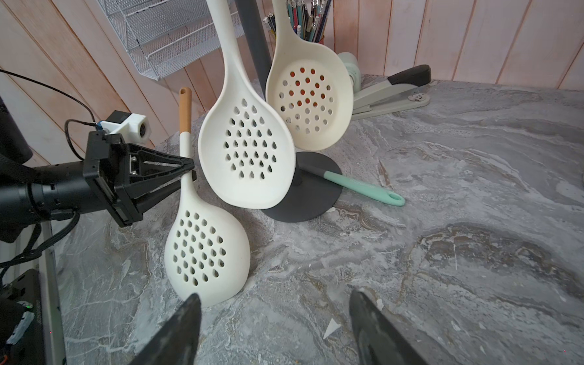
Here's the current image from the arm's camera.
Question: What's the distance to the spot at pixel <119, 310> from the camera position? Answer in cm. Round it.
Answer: 27 cm

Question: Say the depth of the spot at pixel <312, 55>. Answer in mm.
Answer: 232 mm

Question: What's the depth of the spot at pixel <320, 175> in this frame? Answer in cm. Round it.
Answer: 34 cm

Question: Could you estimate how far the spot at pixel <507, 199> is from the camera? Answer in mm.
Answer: 269 mm

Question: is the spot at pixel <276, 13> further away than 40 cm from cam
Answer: no

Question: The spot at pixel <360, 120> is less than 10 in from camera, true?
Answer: no

